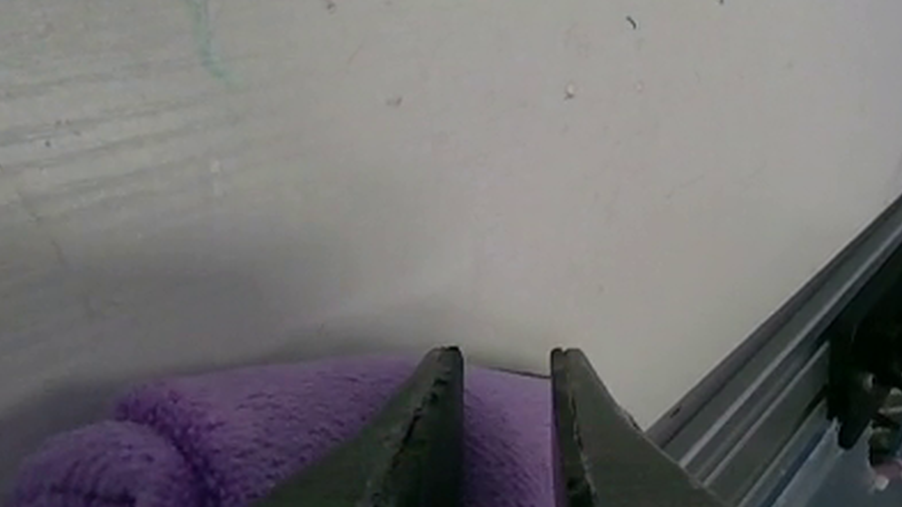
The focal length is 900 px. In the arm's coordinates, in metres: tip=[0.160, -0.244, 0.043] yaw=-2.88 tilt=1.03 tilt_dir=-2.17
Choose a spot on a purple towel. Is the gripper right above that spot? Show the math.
Purple towel: pixel (131, 485)
Spot straight below the gripper: (352, 307)
Offset right in the picture ≈ -0.059 m
Offset up in the picture ≈ 0.000 m
Picture right, in the arm's axes = (cos(yaw), sin(yaw)) = (cos(-2.88), sin(-2.88)) = (-0.966, -0.259)
Picture up, in the arm's axes = (-sin(yaw), cos(yaw)) = (0.259, -0.966)
Move = offset right × picture right + offset up × picture up = -0.059 × (-0.966, -0.259) + 0.000 × (0.259, -0.966) = (0.057, 0.015) m
Goal = tip + move = (0.160, -0.244) + (0.057, 0.015) = (0.217, -0.229) m
Length of the move = √(0.057² + 0.015²) = 0.059 m
Lined up (within 0.02 m)? 0.059 ≥ 0.02, so no
